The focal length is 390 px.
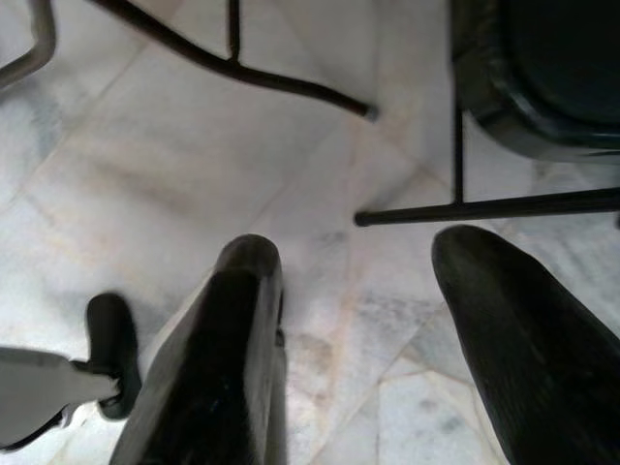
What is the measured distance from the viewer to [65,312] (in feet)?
2.020

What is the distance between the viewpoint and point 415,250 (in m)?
0.635

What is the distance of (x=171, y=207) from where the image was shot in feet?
2.047

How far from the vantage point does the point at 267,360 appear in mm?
76

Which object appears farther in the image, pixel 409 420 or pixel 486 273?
pixel 409 420

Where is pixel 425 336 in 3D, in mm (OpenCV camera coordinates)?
(181, 175, 633)

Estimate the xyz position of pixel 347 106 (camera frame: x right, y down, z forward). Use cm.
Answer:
(5.0, -18.6, 58.9)

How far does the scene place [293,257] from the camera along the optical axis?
2.066 ft

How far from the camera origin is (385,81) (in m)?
0.640

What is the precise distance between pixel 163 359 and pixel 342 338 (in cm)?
59.2

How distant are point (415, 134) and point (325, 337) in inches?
14.29

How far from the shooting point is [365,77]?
0.639m

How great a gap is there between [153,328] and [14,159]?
0.355 meters

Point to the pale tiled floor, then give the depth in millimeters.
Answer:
(195, 165), 626 millimeters

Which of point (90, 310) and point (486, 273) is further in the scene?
point (90, 310)

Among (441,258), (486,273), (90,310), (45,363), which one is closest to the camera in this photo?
(486,273)

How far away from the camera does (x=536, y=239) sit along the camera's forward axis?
650 mm

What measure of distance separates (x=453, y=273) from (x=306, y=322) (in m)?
0.558
